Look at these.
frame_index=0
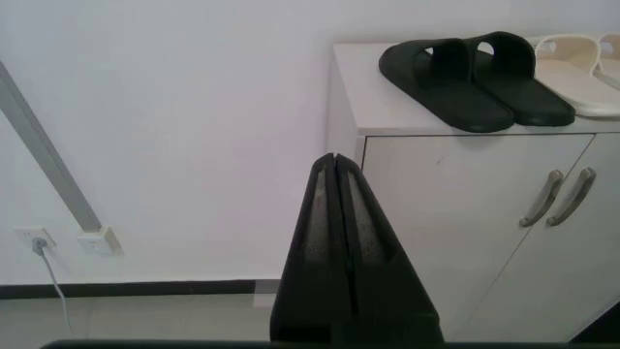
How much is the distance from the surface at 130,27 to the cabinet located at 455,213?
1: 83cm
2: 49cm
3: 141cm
2

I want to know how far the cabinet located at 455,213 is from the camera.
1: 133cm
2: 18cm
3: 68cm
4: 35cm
4

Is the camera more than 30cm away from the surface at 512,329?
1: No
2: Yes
2

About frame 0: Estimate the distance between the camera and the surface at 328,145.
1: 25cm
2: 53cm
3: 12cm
2

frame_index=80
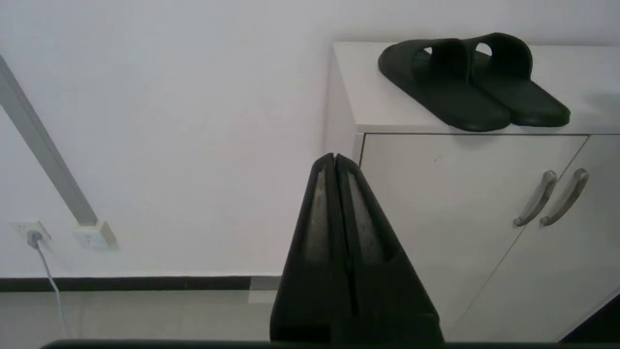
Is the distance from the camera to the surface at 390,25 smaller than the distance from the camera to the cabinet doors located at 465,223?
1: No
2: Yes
1

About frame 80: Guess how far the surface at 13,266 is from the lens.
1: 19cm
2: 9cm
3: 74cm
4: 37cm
3

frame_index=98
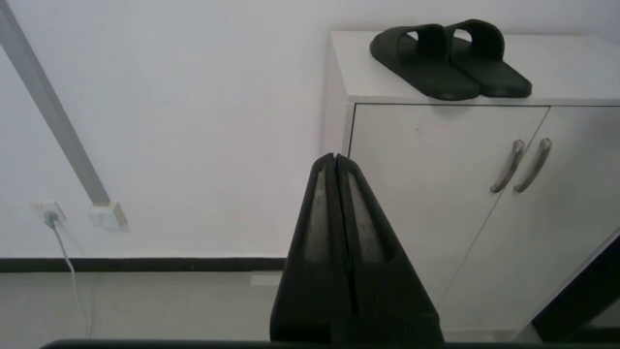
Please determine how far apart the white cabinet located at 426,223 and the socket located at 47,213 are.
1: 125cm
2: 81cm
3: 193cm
2

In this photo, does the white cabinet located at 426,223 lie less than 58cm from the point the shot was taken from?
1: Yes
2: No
1

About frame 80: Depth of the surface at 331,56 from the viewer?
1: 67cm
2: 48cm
2

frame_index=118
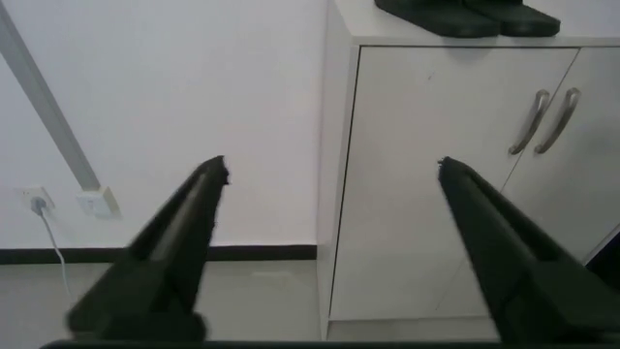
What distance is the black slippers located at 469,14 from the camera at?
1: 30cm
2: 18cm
1

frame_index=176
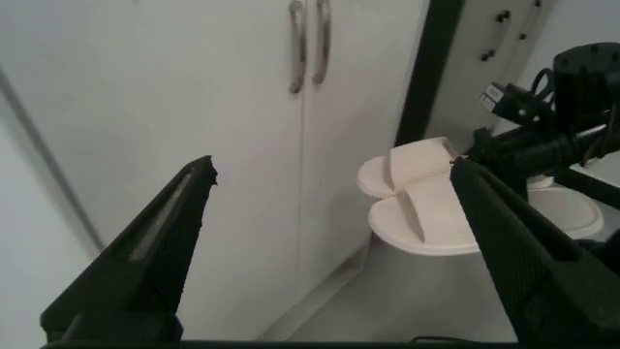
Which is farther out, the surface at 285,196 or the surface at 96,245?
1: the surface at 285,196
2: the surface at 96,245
1

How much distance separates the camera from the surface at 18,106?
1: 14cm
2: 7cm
1

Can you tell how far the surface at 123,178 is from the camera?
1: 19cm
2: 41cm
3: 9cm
1

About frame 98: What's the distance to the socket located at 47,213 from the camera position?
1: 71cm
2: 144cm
1

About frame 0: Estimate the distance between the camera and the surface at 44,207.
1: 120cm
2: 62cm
2

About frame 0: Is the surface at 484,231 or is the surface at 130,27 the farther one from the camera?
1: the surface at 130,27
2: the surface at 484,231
1

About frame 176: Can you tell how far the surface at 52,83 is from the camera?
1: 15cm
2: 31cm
1

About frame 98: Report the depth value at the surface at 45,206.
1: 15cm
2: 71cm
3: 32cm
2

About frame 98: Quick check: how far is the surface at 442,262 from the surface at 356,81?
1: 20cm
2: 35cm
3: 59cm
2

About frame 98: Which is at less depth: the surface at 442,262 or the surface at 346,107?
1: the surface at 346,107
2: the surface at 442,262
1

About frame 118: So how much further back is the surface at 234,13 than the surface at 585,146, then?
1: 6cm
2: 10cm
2

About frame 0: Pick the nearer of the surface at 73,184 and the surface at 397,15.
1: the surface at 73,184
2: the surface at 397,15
2

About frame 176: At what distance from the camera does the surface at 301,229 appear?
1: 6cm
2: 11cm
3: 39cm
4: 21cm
3

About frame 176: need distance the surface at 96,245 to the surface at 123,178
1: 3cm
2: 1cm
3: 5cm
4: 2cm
3

